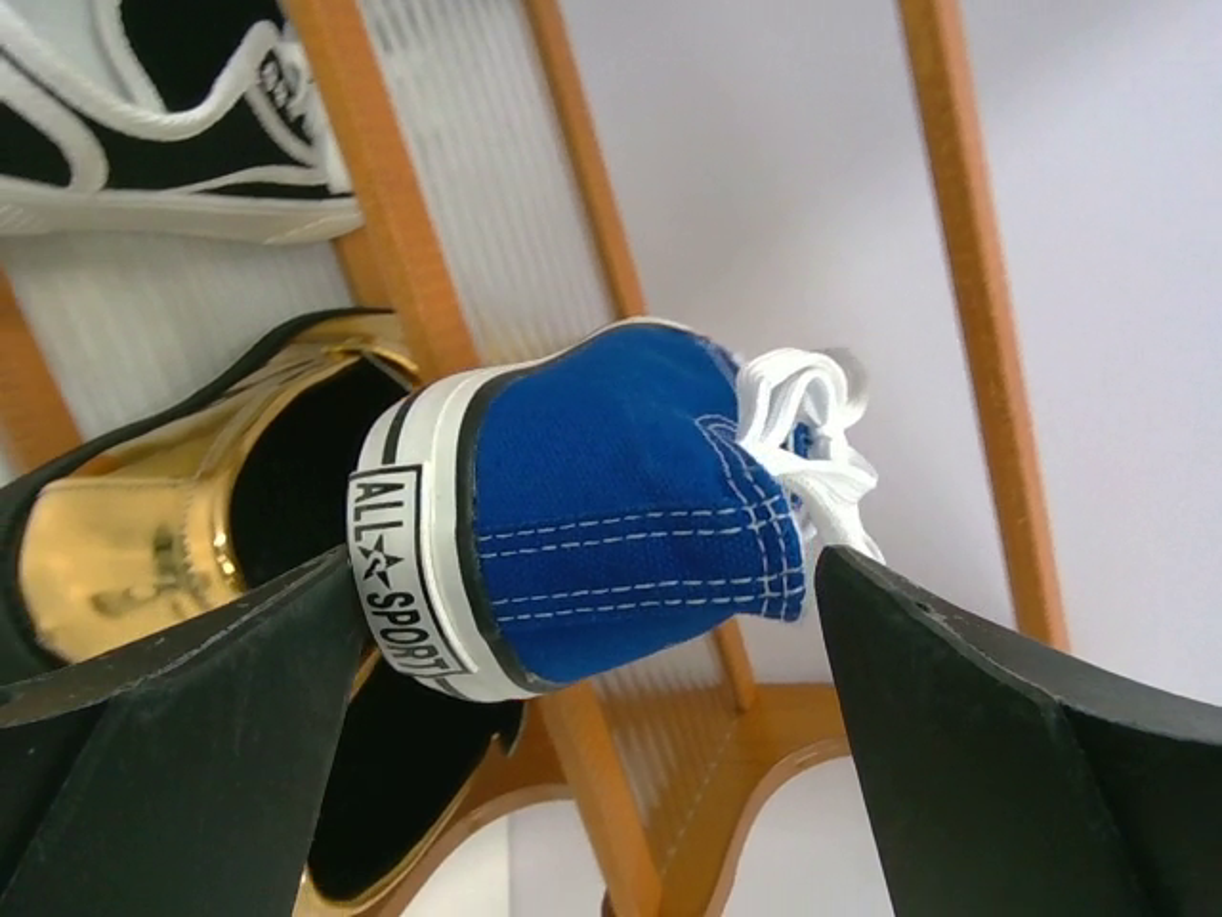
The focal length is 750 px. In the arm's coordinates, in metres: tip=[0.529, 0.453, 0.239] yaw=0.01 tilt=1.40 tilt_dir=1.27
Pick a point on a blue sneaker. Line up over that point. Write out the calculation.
Blue sneaker: at (566, 514)
Going straight down, the gripper lands at: (592, 566)
Error right in the picture ≈ -0.018 m
Error up in the picture ≈ 0.005 m
Picture right, in the arm's axes = (cos(yaw), sin(yaw)) = (cos(0.01), sin(0.01)) = (1.000, 0.010)
Picture up, in the arm's axes = (-sin(yaw), cos(yaw)) = (-0.010, 1.000)
Move = error right × picture right + error up × picture up = -0.018 × (1.000, 0.010) + 0.005 × (-0.010, 1.000) = (-0.018, 0.005) m
New position = tip + move = (0.529, 0.453) + (-0.018, 0.005) = (0.511, 0.458) m
Distance to move = √((-0.018)² + 0.005²) = 0.019 m
Lined up before the move (within 0.02 m)? 0.019 < 0.02, so yes
